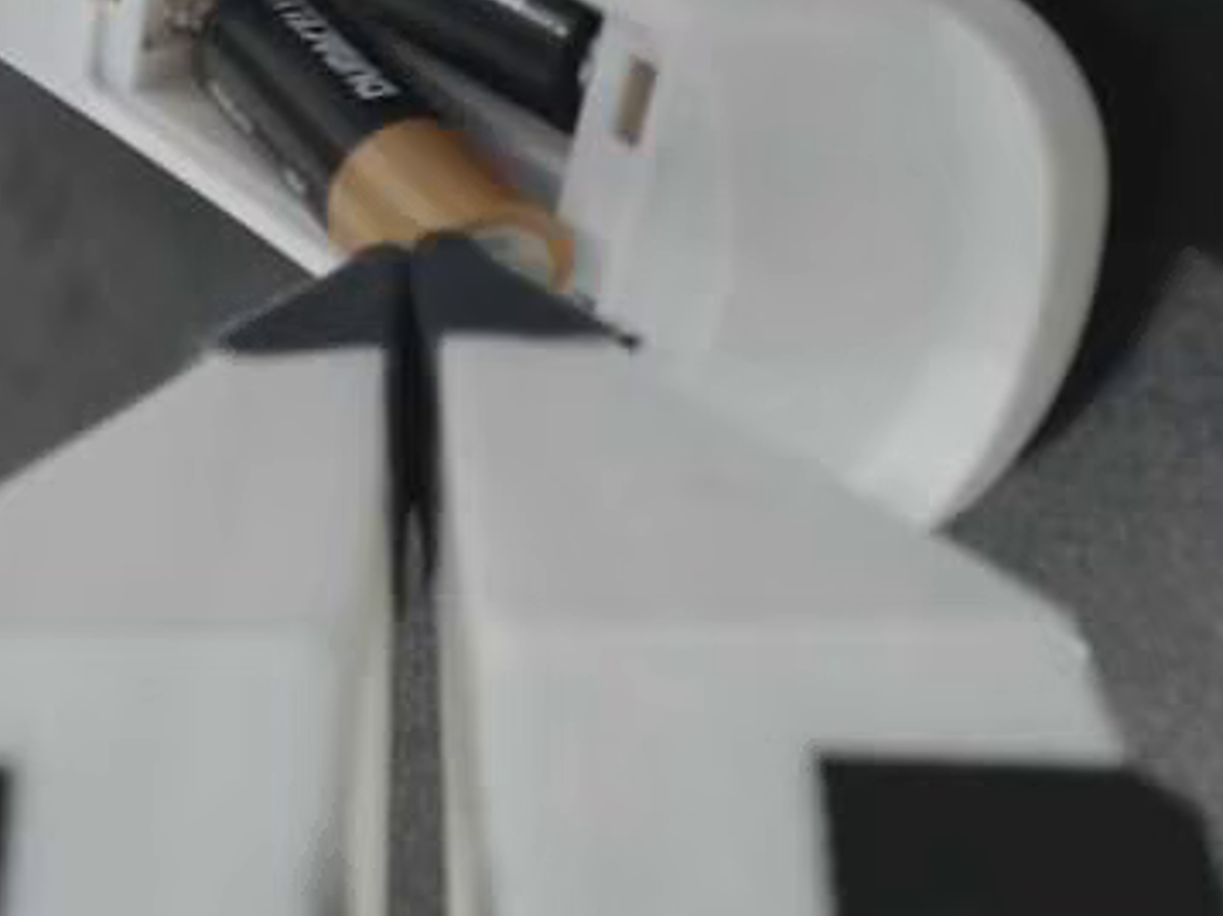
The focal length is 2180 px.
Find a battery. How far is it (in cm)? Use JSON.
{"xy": [295, 73], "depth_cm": 18.5}
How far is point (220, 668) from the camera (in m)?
0.067
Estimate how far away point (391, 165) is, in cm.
17.3
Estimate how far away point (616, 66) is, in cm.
16.2
